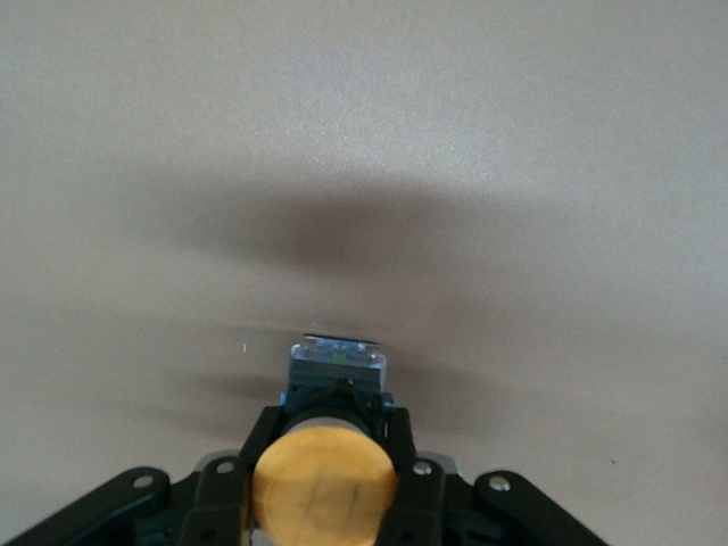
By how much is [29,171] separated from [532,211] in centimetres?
20.0

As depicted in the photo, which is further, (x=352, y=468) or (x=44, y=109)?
(x=44, y=109)

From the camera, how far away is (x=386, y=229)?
0.574 ft

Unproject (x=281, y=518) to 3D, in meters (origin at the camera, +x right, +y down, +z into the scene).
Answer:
(-0.022, 0.063, 0.113)

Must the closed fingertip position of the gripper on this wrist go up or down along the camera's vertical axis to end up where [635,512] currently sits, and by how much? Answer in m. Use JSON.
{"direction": "down", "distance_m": 0.049}

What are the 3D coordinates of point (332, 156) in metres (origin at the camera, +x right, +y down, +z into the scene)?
(-0.013, -0.046, 0.170)

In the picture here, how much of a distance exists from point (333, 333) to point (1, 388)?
0.150 m

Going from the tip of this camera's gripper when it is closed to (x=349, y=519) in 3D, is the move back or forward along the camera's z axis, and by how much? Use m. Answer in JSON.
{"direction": "back", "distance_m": 0.050}

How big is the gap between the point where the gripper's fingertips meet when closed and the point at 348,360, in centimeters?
2.8

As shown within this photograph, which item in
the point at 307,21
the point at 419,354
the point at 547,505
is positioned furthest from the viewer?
the point at 419,354

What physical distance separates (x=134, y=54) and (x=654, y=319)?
23.0 centimetres

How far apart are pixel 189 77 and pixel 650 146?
0.581 ft

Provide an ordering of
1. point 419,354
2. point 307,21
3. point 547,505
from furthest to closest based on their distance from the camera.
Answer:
point 419,354 > point 307,21 > point 547,505

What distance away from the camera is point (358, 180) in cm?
17.1

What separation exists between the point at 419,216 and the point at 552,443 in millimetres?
117

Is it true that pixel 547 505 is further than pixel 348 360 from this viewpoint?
No

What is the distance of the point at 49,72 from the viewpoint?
0.165 m

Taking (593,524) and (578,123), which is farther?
(593,524)

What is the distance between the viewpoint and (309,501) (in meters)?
0.113

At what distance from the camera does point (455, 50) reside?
0.529ft

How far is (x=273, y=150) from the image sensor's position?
0.170 metres

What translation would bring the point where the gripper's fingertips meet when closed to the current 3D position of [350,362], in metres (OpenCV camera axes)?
(0.005, -0.027, 0.004)

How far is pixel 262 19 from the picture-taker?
0.160 meters

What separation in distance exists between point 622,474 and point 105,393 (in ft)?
0.766

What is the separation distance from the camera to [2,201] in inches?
6.92

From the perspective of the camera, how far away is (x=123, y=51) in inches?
6.43

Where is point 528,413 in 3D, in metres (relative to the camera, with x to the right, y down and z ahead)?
(0.070, 0.060, 0.190)
